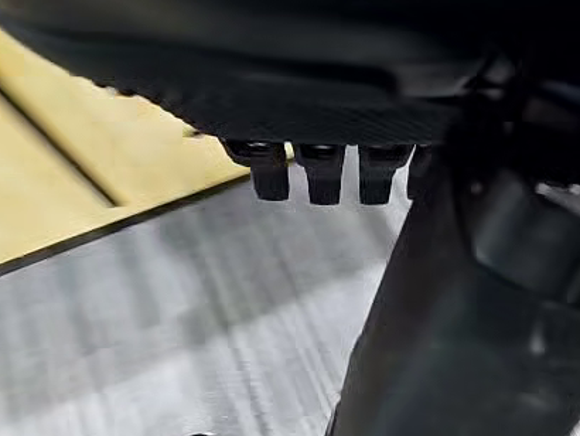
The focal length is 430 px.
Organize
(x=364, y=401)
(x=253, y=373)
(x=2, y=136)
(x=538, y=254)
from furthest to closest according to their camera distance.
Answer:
(x=253, y=373) > (x=2, y=136) > (x=364, y=401) > (x=538, y=254)

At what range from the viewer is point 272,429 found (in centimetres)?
57.7

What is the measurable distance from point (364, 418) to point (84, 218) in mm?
616

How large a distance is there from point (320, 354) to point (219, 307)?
166 millimetres

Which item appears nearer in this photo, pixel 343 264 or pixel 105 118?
pixel 105 118

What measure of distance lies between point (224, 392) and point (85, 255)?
1.004 feet

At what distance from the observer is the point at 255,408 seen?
0.59 m

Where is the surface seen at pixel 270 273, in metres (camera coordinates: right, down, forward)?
(-0.027, 0.087, 0.671)

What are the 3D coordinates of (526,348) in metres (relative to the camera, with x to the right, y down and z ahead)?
(0.029, 0.016, 0.049)

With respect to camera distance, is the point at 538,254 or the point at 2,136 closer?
the point at 538,254

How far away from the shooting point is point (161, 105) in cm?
7.5

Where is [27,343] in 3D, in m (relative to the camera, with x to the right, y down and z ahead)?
(-0.365, 0.180, 0.669)

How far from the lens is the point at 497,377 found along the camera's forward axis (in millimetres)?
52

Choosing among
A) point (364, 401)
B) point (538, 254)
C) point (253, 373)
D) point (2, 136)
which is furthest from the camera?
point (253, 373)

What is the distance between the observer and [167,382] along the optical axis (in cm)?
62.1

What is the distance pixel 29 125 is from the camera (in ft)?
1.53

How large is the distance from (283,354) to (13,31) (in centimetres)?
59.6

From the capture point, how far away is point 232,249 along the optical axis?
0.70 meters

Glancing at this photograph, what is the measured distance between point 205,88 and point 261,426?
1.966ft

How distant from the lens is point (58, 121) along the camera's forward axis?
474mm

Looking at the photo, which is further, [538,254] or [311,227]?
[311,227]

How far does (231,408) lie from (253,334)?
0.338 feet

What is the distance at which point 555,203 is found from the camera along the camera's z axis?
0.04m
